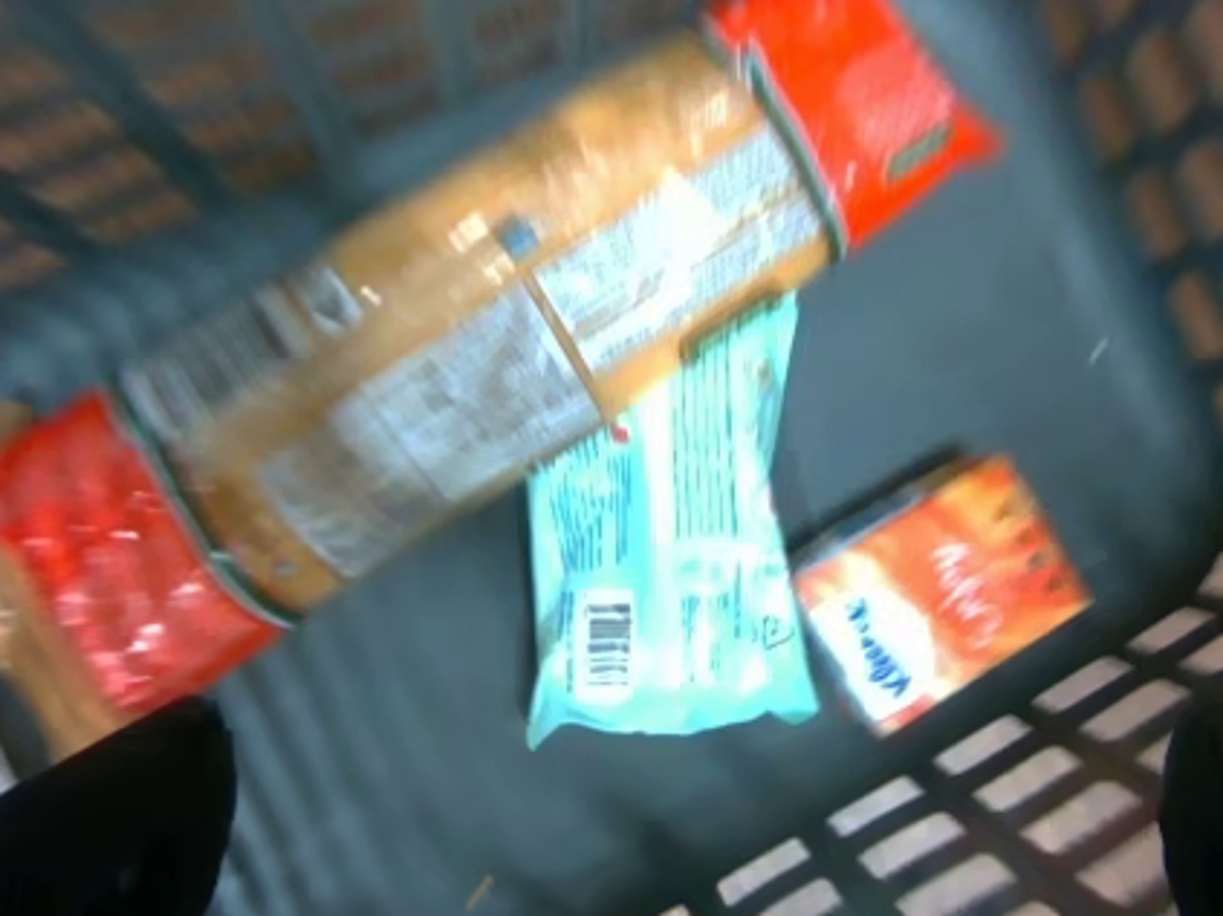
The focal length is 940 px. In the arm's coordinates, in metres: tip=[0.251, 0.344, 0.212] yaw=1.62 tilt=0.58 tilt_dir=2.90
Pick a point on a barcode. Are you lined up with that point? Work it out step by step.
Barcode: pixel (605, 622)
Where the gripper would land: (570, 600)
Gap right in the picture ≈ 0.010 m
Gap up in the picture ≈ -0.006 m
Picture right, in the arm's axes = (cos(yaw), sin(yaw)) = (cos(1.62), sin(1.62)) = (-0.049, 0.999)
Picture up, in the arm's axes = (-sin(yaw), cos(yaw)) = (-0.999, -0.049)
Move = gap right × picture right + gap up × picture up = 0.010 × (-0.049, 0.999) + (-0.006) × (-0.999, -0.049) = (0.006, 0.010) m
New position = tip + move = (0.251, 0.344) + (0.006, 0.010) = (0.257, 0.354) m
Length of the move = √(0.006² + 0.010²) = 0.012 m
Lined up (within 0.02 m)? 0.012 < 0.02, so yes
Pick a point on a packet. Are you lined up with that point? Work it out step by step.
Packet: pixel (663, 599)
Where the gripper would land: (570, 600)
Gap right in the picture ≈ 0.025 m
Gap up in the picture ≈ 0.000 m
Picture right, in the arm's axes = (cos(yaw), sin(yaw)) = (cos(1.62), sin(1.62)) = (-0.049, 0.999)
Picture up, in the arm's axes = (-sin(yaw), cos(yaw)) = (-0.999, -0.049)
Move = gap right × picture right + gap up × picture up = 0.025 × (-0.049, 0.999) + 0.000 × (-0.999, -0.049) = (-0.001, 0.025) m
New position = tip + move = (0.251, 0.344) + (-0.001, 0.025) = (0.250, 0.369) m
Length of the move = √((-0.001)² + 0.025²) = 0.025 m
Lined up (within 0.02 m)? 0.025 ≥ 0.02, so no
